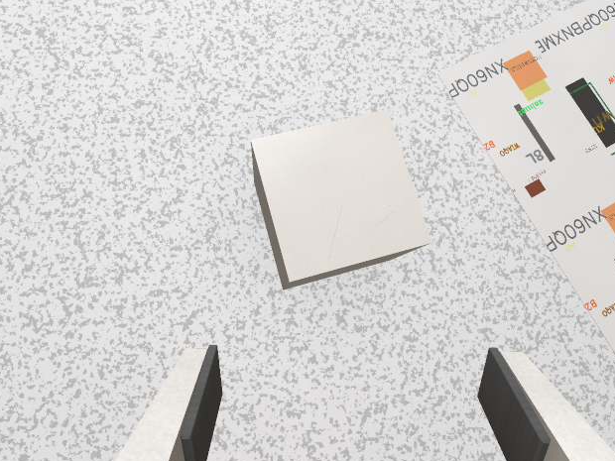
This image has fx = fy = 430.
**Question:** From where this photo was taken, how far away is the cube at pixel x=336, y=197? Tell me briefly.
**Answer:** I'd estimate 5.6 inches.

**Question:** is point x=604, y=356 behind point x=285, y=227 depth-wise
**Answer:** Yes

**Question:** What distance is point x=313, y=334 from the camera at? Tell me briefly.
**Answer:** Estimated at 7.1 inches.

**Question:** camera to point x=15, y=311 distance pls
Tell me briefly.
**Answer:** Approximately 6.7 inches.

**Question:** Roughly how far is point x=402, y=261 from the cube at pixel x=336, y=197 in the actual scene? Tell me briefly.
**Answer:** About 2.5 inches apart.

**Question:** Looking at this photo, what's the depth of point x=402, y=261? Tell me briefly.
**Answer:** It's about 7.5 inches away.

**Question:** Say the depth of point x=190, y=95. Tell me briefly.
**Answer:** Its depth is about 7.7 inches.

